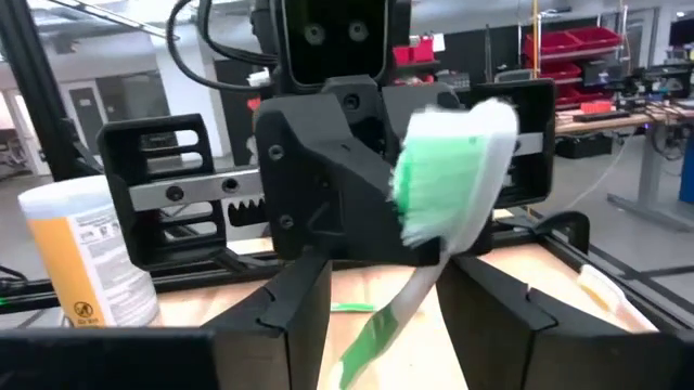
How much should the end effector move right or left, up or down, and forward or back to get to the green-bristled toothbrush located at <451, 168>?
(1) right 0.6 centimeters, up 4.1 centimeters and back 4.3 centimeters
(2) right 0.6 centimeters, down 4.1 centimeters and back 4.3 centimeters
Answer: 1
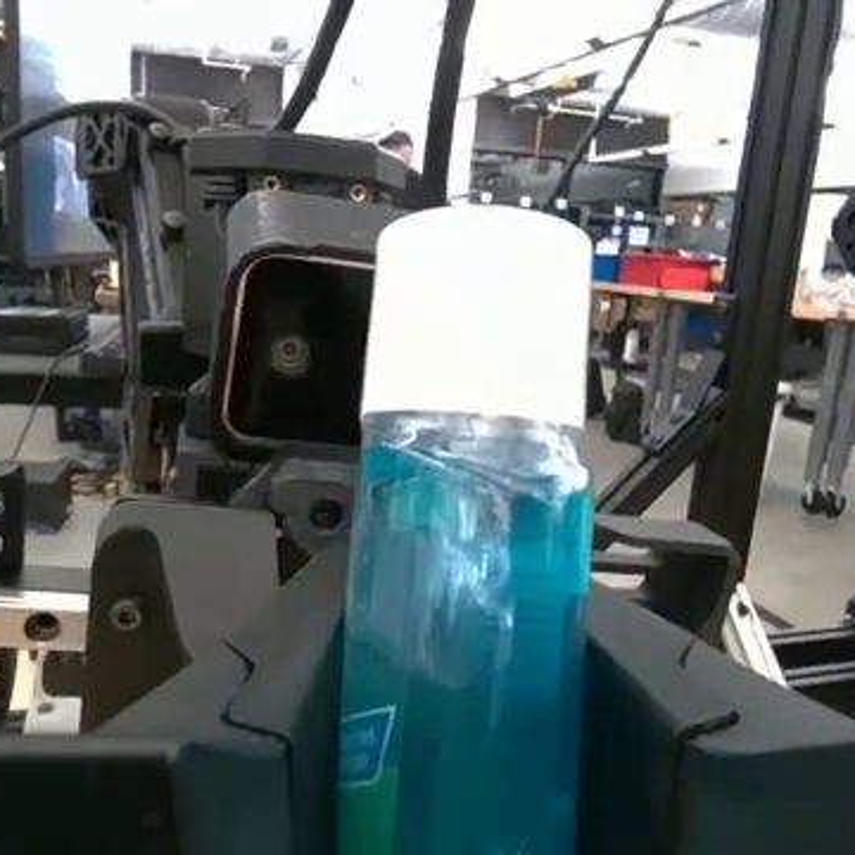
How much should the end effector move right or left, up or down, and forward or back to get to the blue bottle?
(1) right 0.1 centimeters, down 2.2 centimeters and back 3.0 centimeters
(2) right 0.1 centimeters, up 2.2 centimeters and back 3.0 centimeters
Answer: 2
